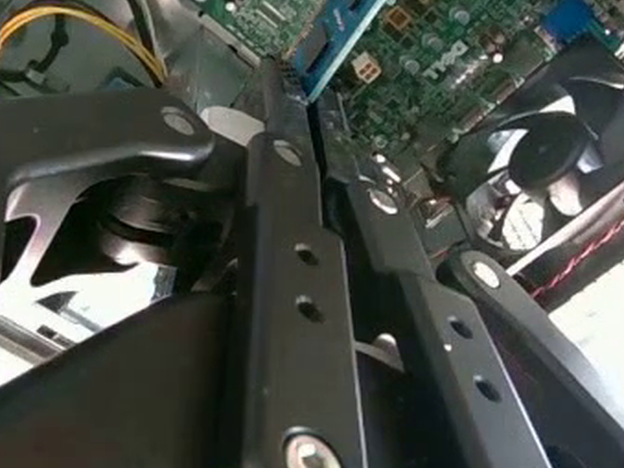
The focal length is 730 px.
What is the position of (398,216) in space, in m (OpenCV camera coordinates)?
(0.014, -0.003, 0.125)

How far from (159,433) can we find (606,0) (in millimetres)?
361

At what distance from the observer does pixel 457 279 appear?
0.391 feet

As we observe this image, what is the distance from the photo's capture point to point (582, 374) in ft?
0.36

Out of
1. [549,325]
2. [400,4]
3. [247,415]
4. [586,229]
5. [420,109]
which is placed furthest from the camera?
[420,109]

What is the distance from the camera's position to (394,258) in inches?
4.44

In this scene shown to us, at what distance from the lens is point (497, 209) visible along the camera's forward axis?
326mm

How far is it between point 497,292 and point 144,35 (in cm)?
28.1

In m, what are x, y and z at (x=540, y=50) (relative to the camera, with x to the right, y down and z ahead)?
(0.119, -0.096, 0.387)

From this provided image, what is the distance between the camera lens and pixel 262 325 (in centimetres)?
8.1

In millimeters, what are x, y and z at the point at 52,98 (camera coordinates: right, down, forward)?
(-38, -20, 102)

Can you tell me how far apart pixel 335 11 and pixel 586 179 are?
168 mm

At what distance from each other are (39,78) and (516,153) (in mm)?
247

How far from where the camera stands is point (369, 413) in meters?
0.09

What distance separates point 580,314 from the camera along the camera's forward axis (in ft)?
0.95

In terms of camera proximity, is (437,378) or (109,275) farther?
(109,275)

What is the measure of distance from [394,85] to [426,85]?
0.056 feet

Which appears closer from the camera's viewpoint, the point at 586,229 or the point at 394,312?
the point at 394,312

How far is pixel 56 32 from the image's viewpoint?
0.36m

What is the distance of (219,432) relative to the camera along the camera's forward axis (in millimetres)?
73

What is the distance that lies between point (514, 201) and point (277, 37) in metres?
0.15

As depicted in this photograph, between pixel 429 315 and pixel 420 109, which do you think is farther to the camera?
pixel 420 109

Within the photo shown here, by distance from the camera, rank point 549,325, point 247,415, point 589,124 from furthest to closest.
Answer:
point 589,124, point 549,325, point 247,415
